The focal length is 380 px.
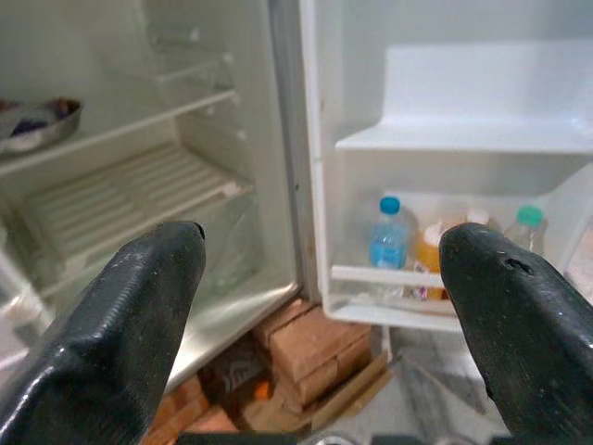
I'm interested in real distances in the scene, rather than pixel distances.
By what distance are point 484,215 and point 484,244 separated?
518 millimetres

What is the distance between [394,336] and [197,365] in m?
0.505

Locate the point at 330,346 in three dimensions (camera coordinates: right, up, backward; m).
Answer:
(0.059, -0.250, -0.757)

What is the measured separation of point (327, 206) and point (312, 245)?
158 millimetres

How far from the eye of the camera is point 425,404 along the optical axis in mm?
821

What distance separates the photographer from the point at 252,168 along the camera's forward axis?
0.687 m

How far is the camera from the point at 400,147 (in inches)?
18.38

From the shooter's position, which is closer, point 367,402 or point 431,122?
point 431,122

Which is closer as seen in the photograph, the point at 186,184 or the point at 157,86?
the point at 157,86

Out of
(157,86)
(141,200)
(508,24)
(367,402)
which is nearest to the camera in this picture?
(508,24)

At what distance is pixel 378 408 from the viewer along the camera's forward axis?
0.821 meters

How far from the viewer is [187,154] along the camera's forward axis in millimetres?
779

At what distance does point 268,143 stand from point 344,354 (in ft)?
1.520

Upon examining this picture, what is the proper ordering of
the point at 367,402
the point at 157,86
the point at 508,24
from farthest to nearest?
the point at 367,402 > the point at 157,86 > the point at 508,24

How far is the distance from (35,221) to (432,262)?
2.084 ft

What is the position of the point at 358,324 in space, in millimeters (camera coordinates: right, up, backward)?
(118, -214, -781)

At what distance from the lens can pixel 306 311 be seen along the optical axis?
0.809 meters

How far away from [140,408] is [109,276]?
0.025 metres

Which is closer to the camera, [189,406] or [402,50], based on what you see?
[402,50]

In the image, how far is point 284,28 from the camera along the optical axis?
48.5cm

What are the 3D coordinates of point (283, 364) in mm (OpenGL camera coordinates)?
(-33, -289, -761)

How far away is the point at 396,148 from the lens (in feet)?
1.539

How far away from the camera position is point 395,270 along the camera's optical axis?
1.977 ft
